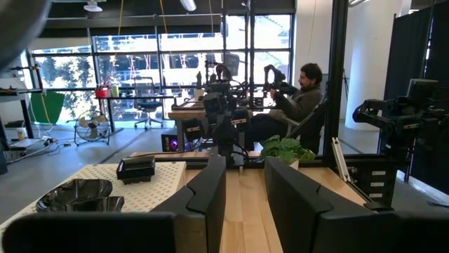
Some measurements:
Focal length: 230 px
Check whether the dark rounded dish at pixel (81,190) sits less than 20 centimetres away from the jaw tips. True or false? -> false
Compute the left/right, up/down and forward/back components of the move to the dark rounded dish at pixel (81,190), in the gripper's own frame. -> left: 22.8 centimetres, then down: 14.7 centimetres, then forward: 19.0 centimetres
